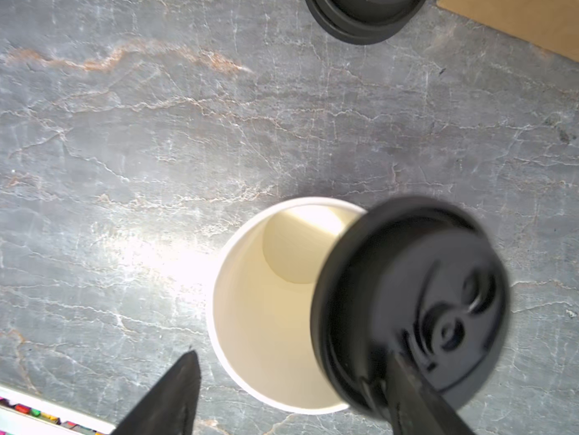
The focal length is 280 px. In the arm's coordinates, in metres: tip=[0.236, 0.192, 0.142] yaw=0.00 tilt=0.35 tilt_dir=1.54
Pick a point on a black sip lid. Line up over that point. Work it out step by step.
Black sip lid: at (364, 3)
Going straight down, the gripper lands at: (287, 255)
Offset right in the picture: about 0.047 m
Offset up in the picture: about 0.159 m
Picture right, in the arm's axes = (cos(yaw), sin(yaw)) = (cos(0.00), sin(0.00)) = (1.000, 0.000)
Picture up, in the arm's axes = (-sin(yaw), cos(yaw)) = (0.000, 1.000)
Move = offset right * picture right + offset up * picture up = 0.047 * (1.000, 0.000) + 0.159 * (0.000, 1.000) = (0.047, 0.159) m
Target = tip + move = (0.236, 0.192) + (0.047, 0.159) = (0.283, 0.351) m
Length of the move = sqrt(0.047^2 + 0.159^2) = 0.166 m
Lined up before the move (within 0.02 m)? 0.166 >= 0.02, so no
